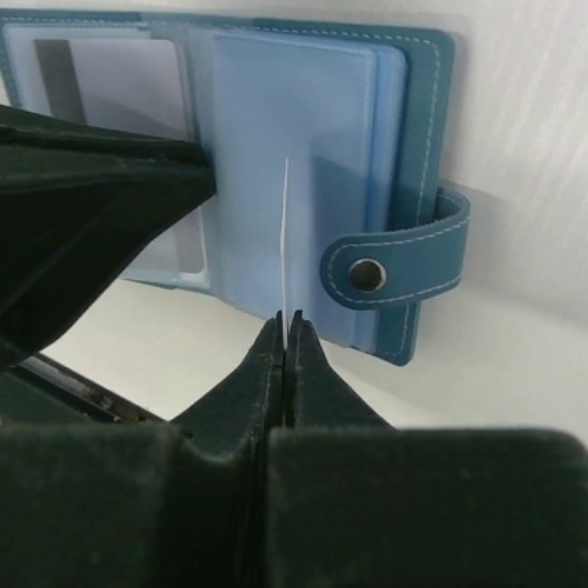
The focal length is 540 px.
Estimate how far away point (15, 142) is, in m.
0.140
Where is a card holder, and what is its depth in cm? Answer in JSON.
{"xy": [344, 101], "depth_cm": 14.9}
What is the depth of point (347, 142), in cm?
15.3
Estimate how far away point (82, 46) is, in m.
0.176
